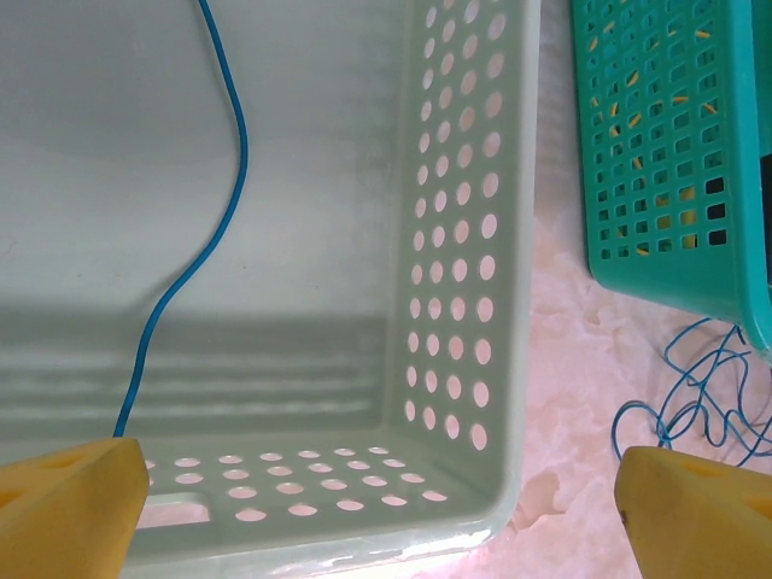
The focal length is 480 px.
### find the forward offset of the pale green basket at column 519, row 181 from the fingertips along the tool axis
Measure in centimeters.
Ignoring sideways offset, the pale green basket at column 519, row 181 is ahead of the fingertips along the gripper's axis by 8.8 cm.

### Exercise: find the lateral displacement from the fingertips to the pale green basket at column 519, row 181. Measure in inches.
The lateral move that lines the hand up with the pale green basket at column 519, row 181 is 1.8 in to the right.

